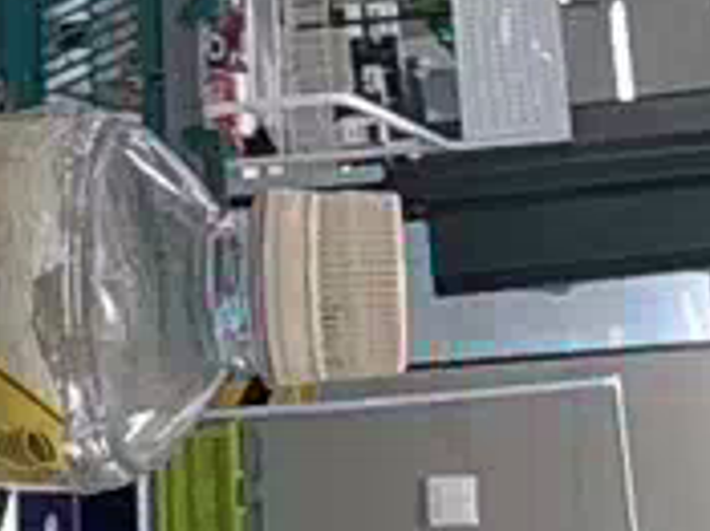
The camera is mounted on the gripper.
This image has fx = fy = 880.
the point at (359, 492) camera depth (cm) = 227.6
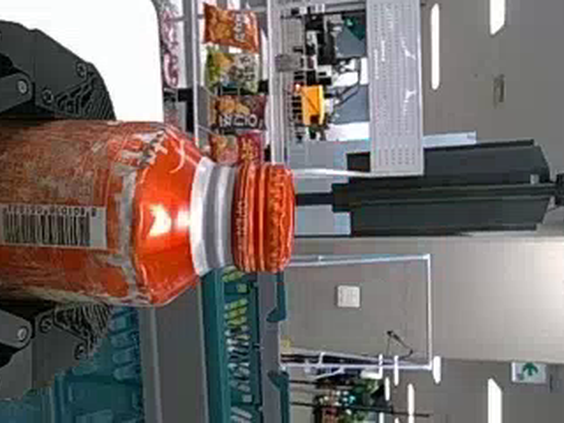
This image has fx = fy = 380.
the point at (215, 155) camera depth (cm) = 147.5
